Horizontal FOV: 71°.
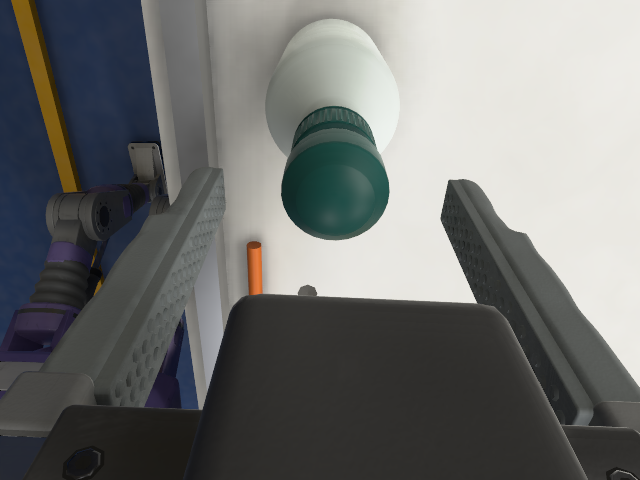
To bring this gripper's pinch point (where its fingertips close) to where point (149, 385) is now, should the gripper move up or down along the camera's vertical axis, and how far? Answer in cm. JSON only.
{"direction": "down", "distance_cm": 4.8}

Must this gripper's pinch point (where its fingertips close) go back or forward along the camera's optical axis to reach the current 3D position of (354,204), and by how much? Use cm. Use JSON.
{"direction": "back", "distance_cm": 3.5}

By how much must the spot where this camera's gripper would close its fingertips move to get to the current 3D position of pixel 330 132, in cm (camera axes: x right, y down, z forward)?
(-0.2, -1.6, -2.8)

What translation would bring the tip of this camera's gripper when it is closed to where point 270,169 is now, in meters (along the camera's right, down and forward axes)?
(-0.042, -0.035, 0.166)

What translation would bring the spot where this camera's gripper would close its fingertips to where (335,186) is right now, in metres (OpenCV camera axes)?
(-0.001, 0.002, -0.038)

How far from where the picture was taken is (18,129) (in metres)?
1.238

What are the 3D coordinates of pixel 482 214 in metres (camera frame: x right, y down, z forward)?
(0.050, -0.008, 0.140)

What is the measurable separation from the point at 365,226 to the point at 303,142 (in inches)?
1.29

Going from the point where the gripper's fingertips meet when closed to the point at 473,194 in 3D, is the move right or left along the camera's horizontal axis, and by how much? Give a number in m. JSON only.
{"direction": "right", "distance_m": 0.046}

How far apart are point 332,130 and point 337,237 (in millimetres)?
34

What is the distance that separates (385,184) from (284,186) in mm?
31

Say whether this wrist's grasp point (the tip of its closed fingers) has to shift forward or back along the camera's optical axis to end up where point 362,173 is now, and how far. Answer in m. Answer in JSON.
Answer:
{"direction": "back", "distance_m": 0.036}

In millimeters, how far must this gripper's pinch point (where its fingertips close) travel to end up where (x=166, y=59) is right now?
166

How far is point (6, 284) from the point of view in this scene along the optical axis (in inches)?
59.75

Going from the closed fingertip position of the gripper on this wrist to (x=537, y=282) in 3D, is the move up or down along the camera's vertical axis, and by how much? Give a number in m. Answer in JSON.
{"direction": "down", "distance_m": 0.027}

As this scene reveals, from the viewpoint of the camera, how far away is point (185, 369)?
5.636 feet

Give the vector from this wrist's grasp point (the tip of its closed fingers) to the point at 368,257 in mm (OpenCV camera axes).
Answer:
(35, 31, 206)

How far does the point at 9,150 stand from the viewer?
1270mm

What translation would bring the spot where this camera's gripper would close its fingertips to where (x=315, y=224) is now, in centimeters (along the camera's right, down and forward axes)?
(-0.7, 1.2, -2.9)

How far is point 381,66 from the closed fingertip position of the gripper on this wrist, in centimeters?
7.5
